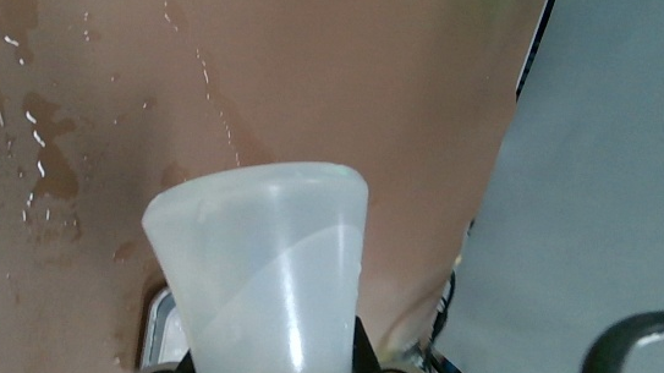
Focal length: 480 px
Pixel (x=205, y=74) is 0.000 meters above the work surface.
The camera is 0.318 meters above the work surface.
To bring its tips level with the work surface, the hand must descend 0.240 meters.
